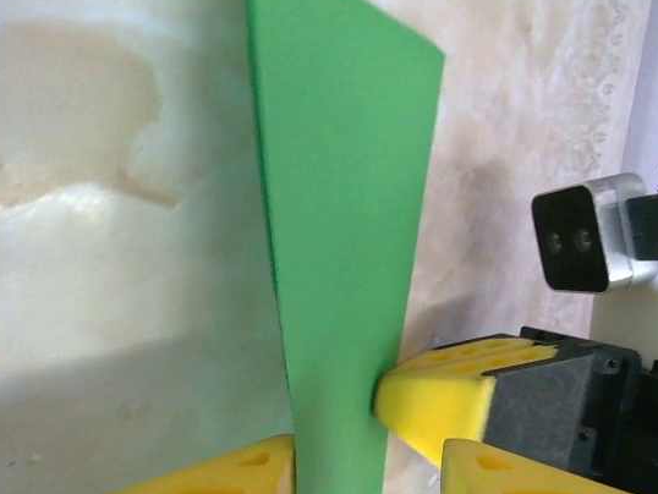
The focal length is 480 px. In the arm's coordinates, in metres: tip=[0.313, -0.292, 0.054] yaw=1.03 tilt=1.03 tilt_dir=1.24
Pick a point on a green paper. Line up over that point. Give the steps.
Green paper: pixel (346, 80)
Where the gripper would land: (236, 406)
Error right in the picture ≈ 0.033 m
Error up in the picture ≈ 0.075 m
Picture right, in the arm's axes = (cos(yaw), sin(yaw)) = (cos(1.03), sin(1.03)) = (0.515, 0.857)
Picture up, in the arm's axes = (-sin(yaw), cos(yaw)) = (-0.857, 0.515)
Move = error right * picture right + error up * picture up = 0.033 * (0.515, 0.857) + 0.075 * (-0.857, 0.515) = (-0.047, 0.067) m
Target = tip + move = (0.313, -0.292) + (-0.047, 0.067) = (0.266, -0.225) m
Distance to move = sqrt((-0.047)^2 + 0.067^2) = 0.082 m
Already lined up (within 0.02 m)? 0.082 >= 0.02, so no
